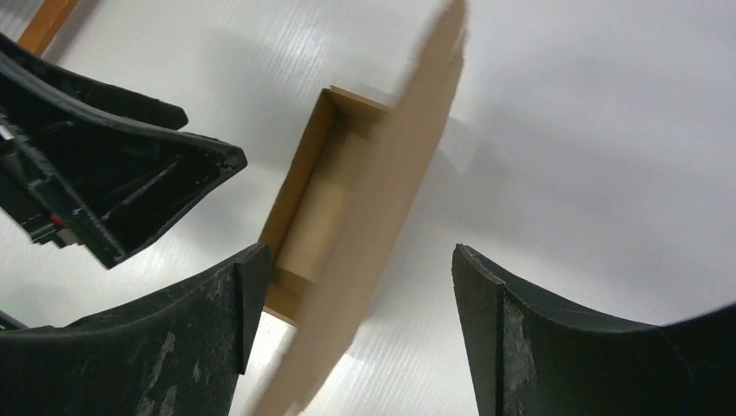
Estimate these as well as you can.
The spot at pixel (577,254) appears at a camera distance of 32.3 cm.
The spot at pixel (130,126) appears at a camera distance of 16.1 cm.
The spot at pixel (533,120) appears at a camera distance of 33.0 cm.
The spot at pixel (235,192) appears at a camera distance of 34.9 cm.
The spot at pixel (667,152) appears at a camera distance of 32.0 cm.
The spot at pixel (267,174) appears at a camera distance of 34.8 cm.
